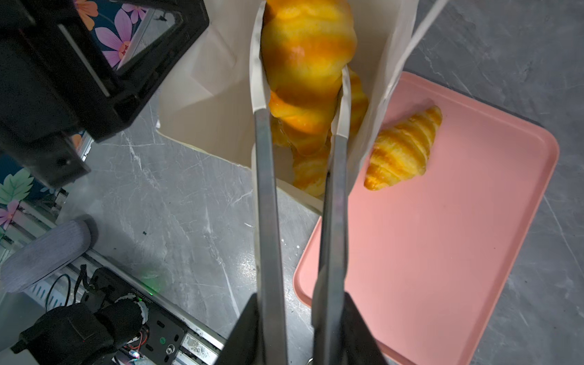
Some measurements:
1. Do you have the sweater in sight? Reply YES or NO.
NO.
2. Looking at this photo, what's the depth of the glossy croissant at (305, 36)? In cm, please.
12.7 cm.
